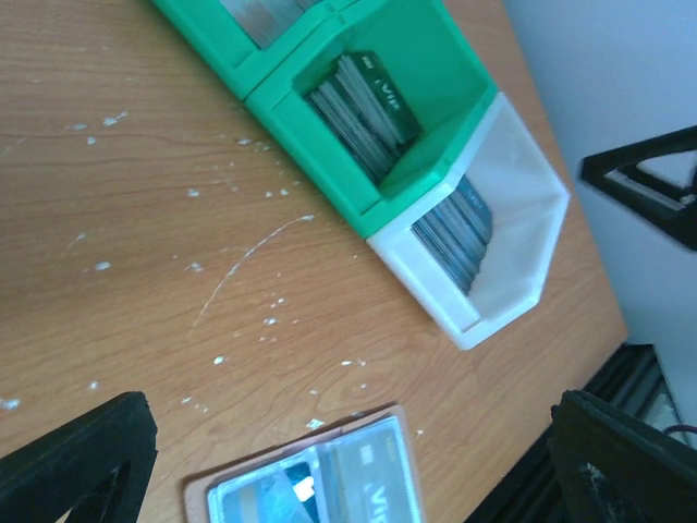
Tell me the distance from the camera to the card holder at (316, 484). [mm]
The depth is 252 mm.

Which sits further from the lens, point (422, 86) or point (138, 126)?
It would be point (422, 86).

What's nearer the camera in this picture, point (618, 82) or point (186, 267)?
Point (186, 267).

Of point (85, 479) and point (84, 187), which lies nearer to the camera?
That would be point (85, 479).

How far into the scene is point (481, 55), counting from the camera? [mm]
It's roughly 527 mm from the lens.

